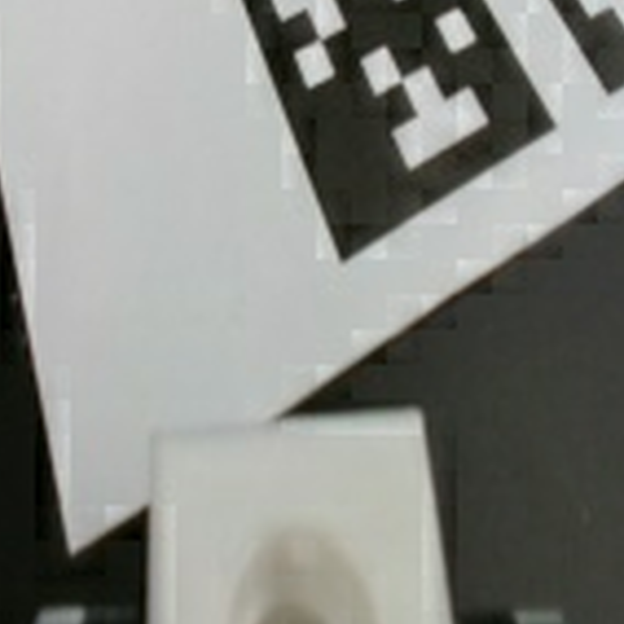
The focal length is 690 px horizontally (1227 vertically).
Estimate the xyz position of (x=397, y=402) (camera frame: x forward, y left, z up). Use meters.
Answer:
(0.115, -0.014, -0.008)

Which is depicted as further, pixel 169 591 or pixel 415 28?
pixel 415 28

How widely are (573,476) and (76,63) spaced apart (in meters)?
0.099

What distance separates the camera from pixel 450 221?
0.129 meters

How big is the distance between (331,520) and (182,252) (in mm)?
61

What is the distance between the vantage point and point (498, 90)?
14.2 cm

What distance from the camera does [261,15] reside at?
0.143 m

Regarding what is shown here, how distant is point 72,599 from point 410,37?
91mm

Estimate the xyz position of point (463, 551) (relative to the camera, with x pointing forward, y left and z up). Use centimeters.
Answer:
(10.8, -2.3, -2.0)

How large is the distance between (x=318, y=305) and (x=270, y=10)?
43 mm

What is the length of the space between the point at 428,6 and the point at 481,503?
0.213 feet

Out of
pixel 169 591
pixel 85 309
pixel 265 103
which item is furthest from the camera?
pixel 265 103

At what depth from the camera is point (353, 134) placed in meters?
0.134

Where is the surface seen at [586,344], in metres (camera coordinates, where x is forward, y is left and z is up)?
(0.123, -0.047, -0.003)

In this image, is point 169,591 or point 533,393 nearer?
point 169,591

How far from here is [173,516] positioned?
67 millimetres

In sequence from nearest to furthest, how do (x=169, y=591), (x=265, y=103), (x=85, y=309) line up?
(x=169, y=591), (x=85, y=309), (x=265, y=103)

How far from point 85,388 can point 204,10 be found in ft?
0.180

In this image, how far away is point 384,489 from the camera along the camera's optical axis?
6.9cm

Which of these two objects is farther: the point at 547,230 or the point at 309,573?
the point at 547,230

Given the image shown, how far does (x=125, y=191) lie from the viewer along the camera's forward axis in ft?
0.406

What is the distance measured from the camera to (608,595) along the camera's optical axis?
10.8 cm

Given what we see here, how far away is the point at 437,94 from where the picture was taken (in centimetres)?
14.0
